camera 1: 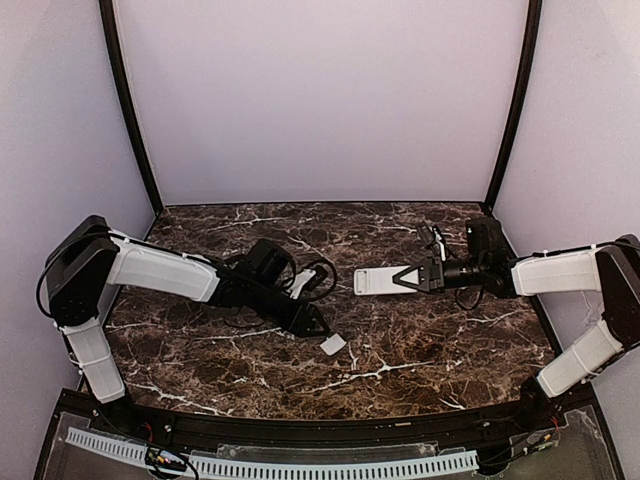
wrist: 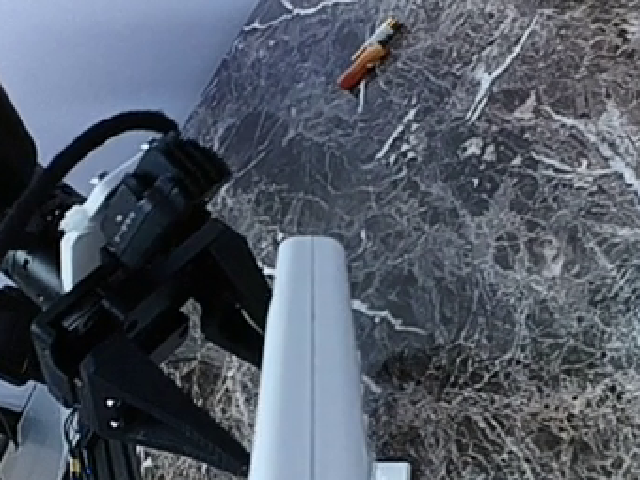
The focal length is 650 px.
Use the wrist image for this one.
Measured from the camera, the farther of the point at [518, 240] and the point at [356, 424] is the point at [518, 240].
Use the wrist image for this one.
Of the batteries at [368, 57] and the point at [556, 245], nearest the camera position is the point at [556, 245].
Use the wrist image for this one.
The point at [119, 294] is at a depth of 10.0 inches.
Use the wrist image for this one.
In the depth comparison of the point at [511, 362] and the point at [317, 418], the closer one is the point at [317, 418].
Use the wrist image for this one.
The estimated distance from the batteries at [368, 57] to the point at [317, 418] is 14.8 inches.
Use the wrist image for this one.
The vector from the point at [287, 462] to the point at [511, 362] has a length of 7.3 inches.
